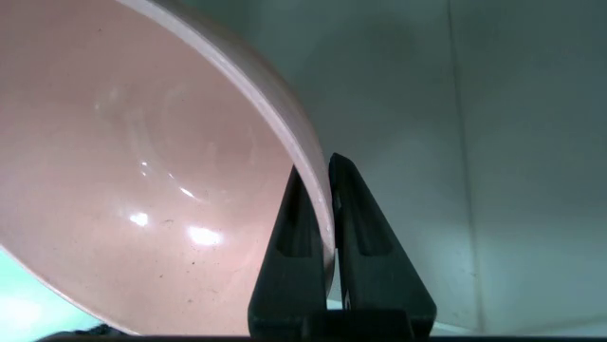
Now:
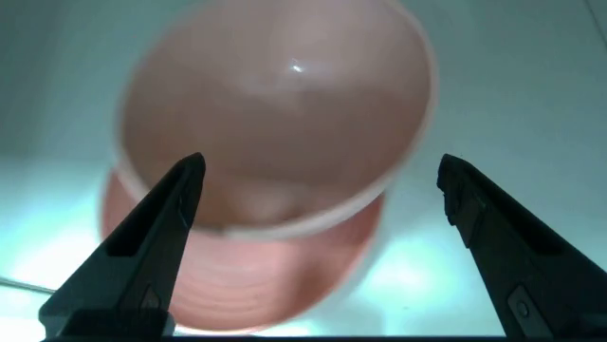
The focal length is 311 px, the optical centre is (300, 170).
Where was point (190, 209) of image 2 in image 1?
on the gripper
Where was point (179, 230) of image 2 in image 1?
on the gripper
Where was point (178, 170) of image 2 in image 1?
on the gripper
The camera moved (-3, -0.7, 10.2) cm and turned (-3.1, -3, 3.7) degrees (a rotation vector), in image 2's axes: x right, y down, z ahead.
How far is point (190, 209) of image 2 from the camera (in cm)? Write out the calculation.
Same point in image 1: it moves with the camera, so can't triangulate
Depth: about 10.2 cm
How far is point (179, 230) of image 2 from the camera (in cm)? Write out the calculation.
Same point in image 1: it moves with the camera, so can't triangulate
Depth: about 9.2 cm
